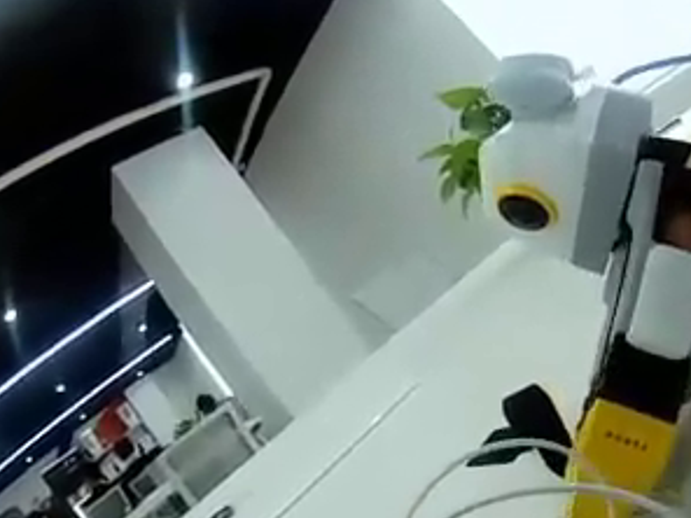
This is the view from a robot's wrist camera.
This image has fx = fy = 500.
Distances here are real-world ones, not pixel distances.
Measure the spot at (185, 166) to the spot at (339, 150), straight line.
1.05 m

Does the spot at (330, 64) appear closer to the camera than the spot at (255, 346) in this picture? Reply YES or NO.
NO

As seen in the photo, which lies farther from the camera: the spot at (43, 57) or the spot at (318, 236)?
The spot at (318, 236)

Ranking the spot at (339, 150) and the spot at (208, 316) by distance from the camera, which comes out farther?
The spot at (339, 150)

